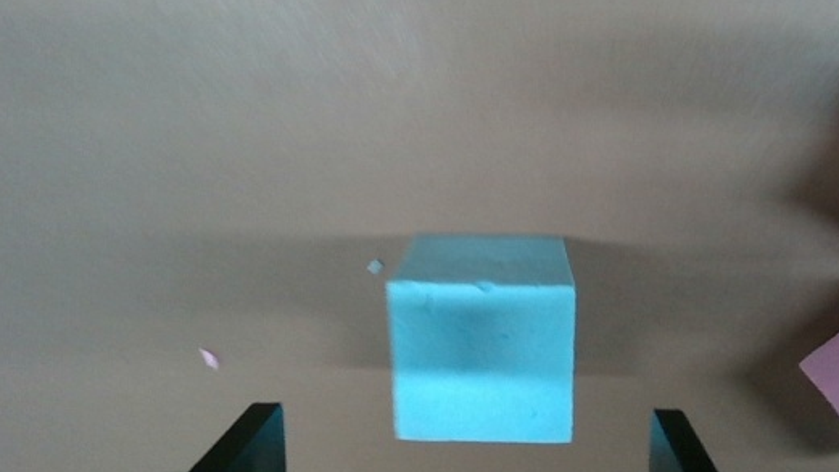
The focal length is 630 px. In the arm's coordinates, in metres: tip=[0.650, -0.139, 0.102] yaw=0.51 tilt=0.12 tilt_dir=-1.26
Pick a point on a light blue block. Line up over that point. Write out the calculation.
Light blue block: at (479, 305)
Spot straight below the gripper: (480, 358)
Gap right in the image ≈ 0.000 m
Gap up in the image ≈ 0.018 m
Image right, in the arm's axes = (cos(yaw), sin(yaw)) = (cos(0.51), sin(0.51)) = (0.873, 0.488)
Image up, in the arm's axes = (-sin(yaw), cos(yaw)) = (-0.488, 0.873)
Move = gap right × image right + gap up × image up = 0.000 × (0.873, 0.488) + 0.018 × (-0.488, 0.873) = (-0.009, 0.016) m
Target = tip + move = (0.650, -0.139) + (-0.009, 0.016) = (0.641, -0.123) m
Distance to move = √((-0.009)² + 0.016²) = 0.018 m
Lined up already (within 0.02 m)? 0.018 < 0.02, so yes
